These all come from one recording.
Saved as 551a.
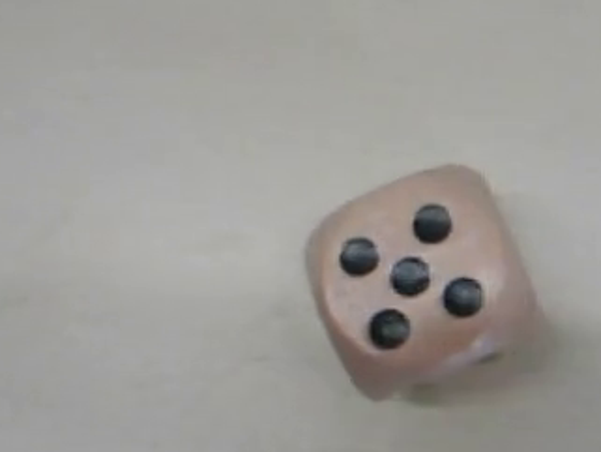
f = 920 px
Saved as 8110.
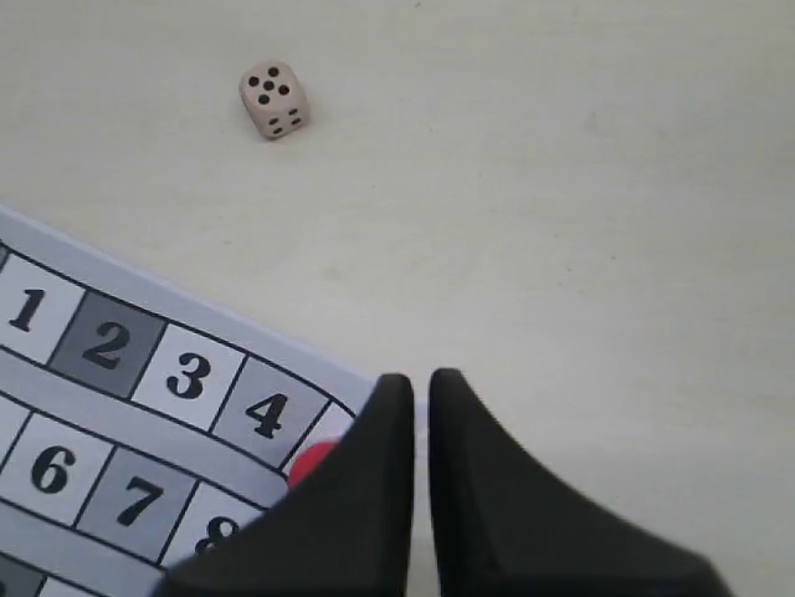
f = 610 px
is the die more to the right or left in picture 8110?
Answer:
left
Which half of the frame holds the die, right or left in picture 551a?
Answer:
right
